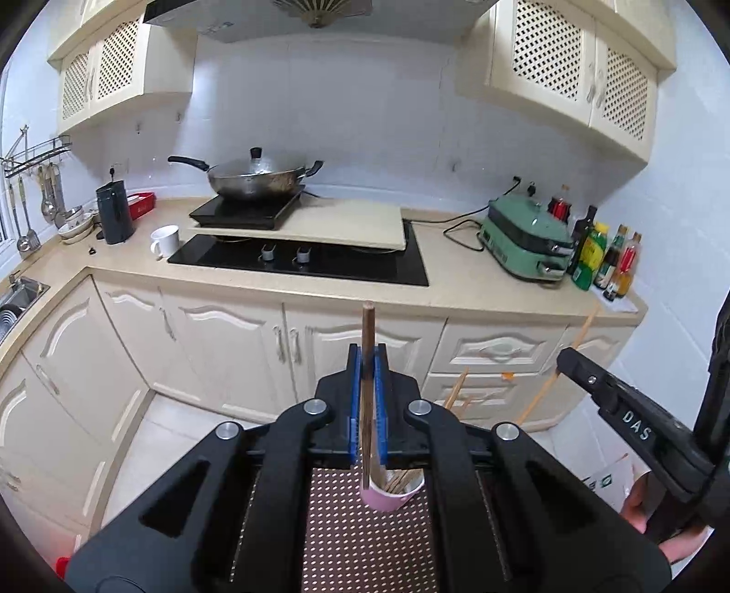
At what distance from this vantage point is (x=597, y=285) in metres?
0.80

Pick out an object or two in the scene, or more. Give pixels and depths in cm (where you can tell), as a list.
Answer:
- dark brown chopstick (368, 334)
- black hob (297, 263): 73.5 cm
- pink cup (392, 497): 28.2 cm
- wok (258, 178): 67.8 cm
- brown dotted mat (366, 540)
- green appliance (526, 237): 70.9 cm

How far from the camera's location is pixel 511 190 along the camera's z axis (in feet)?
3.25

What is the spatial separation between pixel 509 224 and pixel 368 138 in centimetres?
59.5

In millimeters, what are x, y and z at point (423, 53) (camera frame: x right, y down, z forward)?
(214, -881, 727)

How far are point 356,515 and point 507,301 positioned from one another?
2.012 feet

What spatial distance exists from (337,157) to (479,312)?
0.77 meters

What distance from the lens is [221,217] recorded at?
68.5cm

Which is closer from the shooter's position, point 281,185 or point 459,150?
point 281,185

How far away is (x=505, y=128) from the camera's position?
864 mm

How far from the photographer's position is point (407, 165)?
999mm

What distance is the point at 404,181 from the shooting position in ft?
3.40

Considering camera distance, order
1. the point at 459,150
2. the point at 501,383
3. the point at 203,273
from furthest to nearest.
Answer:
1. the point at 459,150
2. the point at 501,383
3. the point at 203,273

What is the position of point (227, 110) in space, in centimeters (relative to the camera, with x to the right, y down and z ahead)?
(-56.2, -74.7, 86.1)

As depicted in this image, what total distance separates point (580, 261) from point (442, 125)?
71.1 centimetres

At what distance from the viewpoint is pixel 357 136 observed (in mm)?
940

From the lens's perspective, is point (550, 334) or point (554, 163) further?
point (554, 163)

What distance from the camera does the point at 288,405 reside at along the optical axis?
0.97 metres
